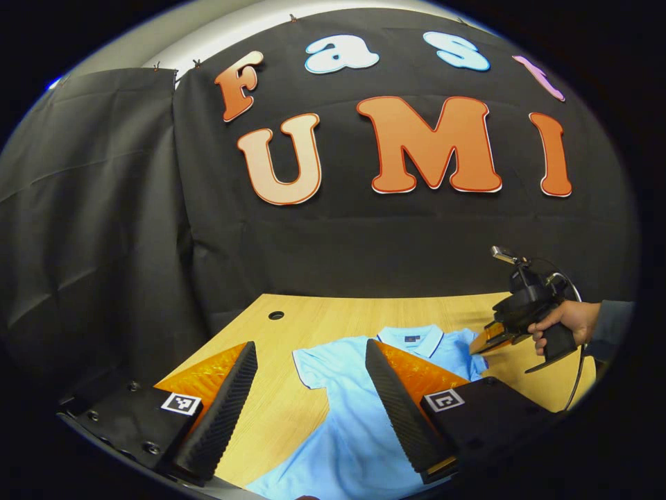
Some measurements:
I'd like to know which is nearer the camera: the spot at pixel (341,137) or the spot at pixel (299,255). Return JSON. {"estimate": "spot at pixel (341,137)"}
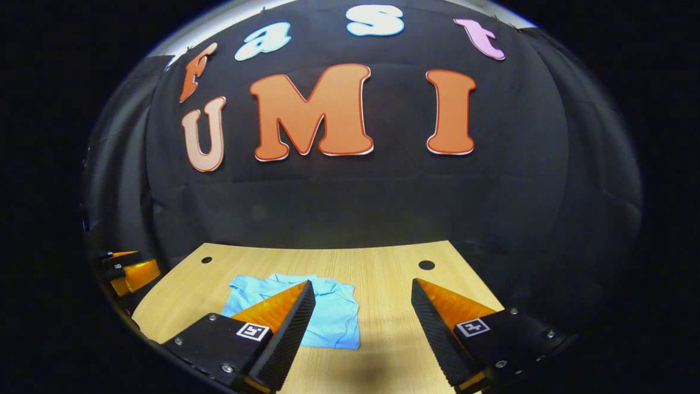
I'd like to know which is nearer the camera: the spot at pixel (279,79) or the spot at pixel (228,259). Return JSON. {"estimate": "spot at pixel (279,79)"}
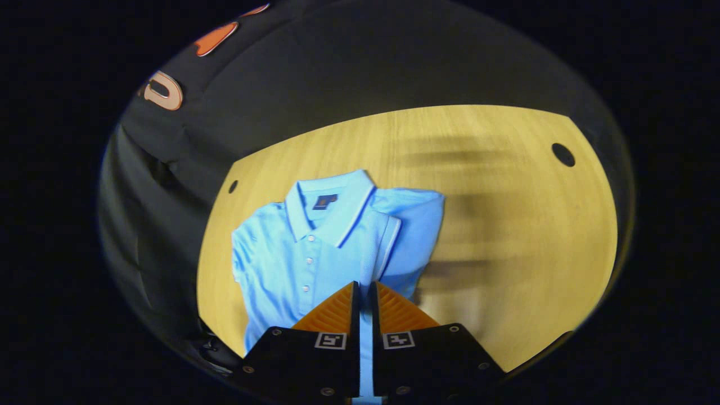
I'd like to know which is nearer the camera: the spot at pixel (244,100) or the spot at pixel (419,324). Return JSON. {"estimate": "spot at pixel (419,324)"}
